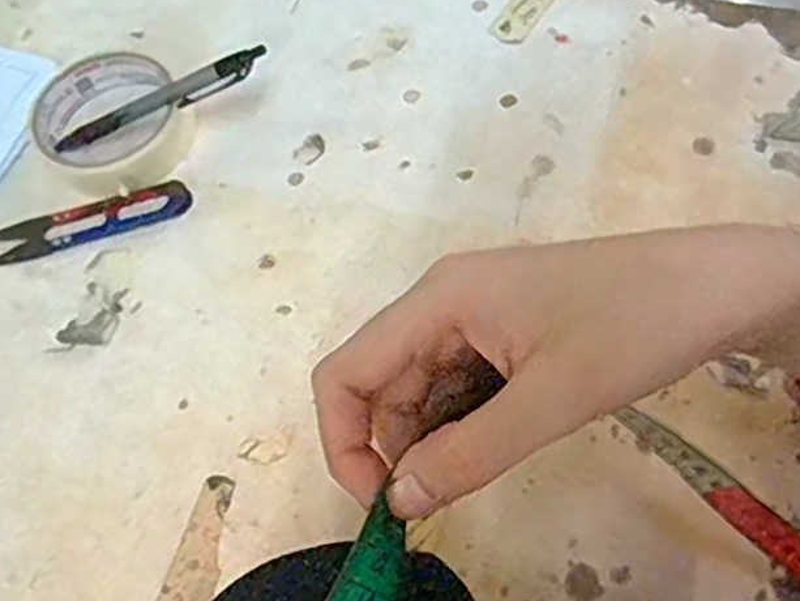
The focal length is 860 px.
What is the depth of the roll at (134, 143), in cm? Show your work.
Opposite edges: (27, 126), (194, 126)
Physical span ≈ 9.6 cm
Apparent span = 194 - 27 = 167 px
Depth = focal length * physical span / apparent span = 860 * 9.6 / 167 = 49.4 cm
